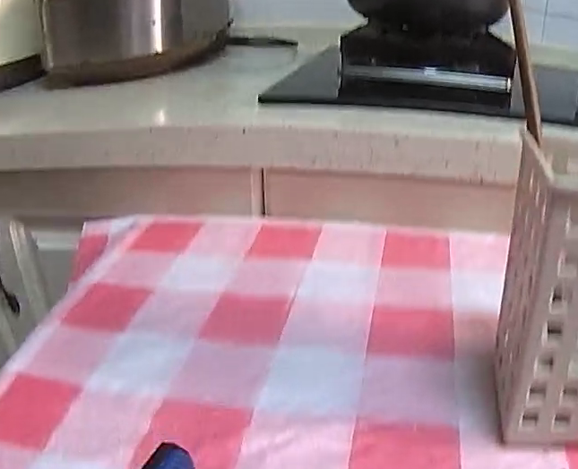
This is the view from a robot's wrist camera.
Is it more than 13 centimetres from the camera to the point at (555, 312)? Return JSON.
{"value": true}

Let me know whether the point at (311, 233) is farther from the camera than 80 centimetres. Return JSON.
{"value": false}

Which object lies further away from the lens, the point at (15, 311) or the point at (243, 221)? Return JSON.
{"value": "point at (15, 311)"}

Do you think the point at (174, 106) or the point at (294, 140) is closer to the camera? Return JSON.
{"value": "point at (294, 140)"}

